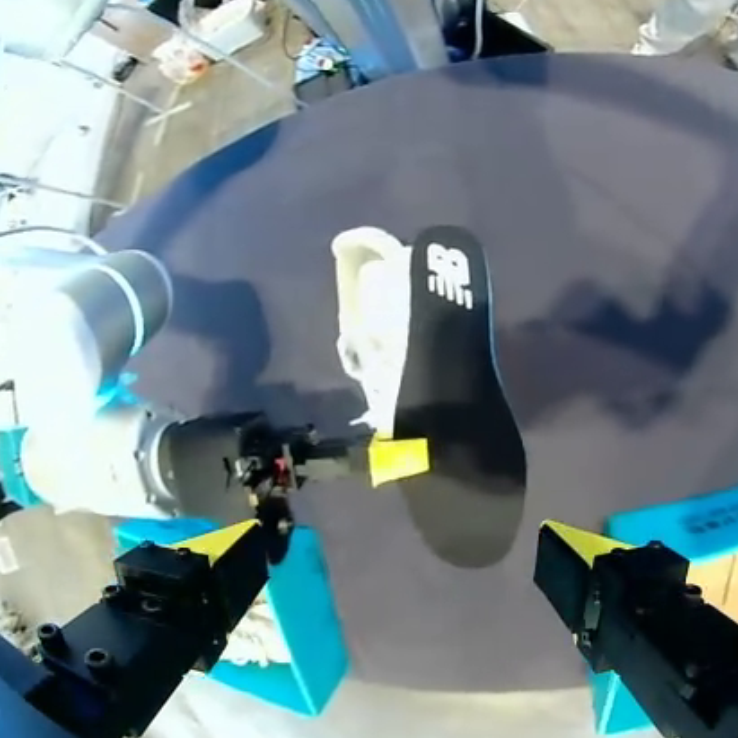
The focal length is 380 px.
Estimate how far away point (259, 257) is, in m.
0.511
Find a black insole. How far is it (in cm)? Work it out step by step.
Pixel: (464, 505)
Endpoints: (400, 401), (504, 393)
Size in the image = √((504 - 400)² + (401 - 393)²) = 104 px
True size ≈ 6.9 cm
Depth = focal length × true size / size in the image = 380 × 6.9 / 104 = 25.2 cm
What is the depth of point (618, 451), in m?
0.397
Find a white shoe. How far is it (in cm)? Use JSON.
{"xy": [372, 259], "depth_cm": 37.3}
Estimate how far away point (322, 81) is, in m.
0.905
